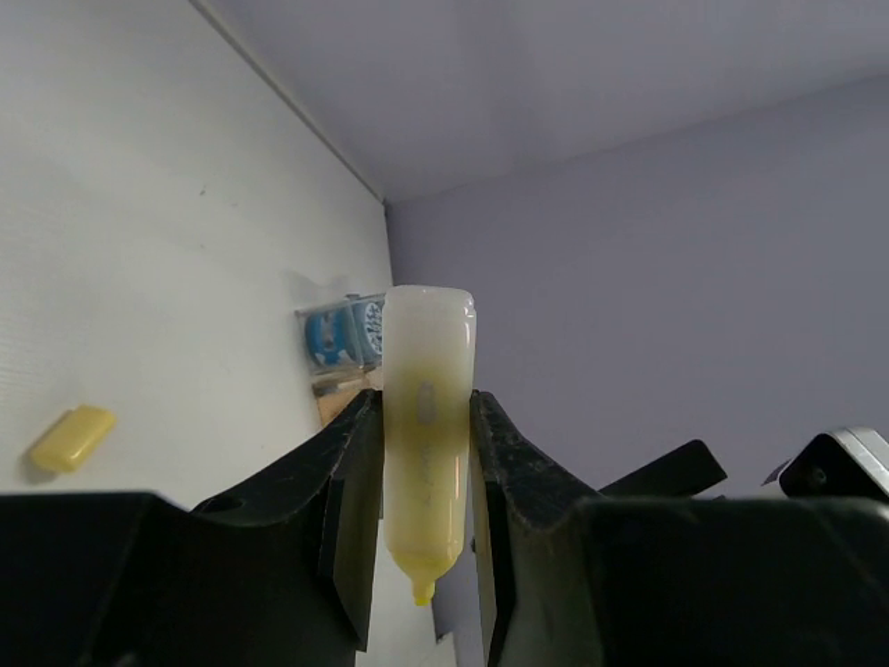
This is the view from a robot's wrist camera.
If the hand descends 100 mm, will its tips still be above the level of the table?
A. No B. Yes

B.

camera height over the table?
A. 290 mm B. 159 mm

A.

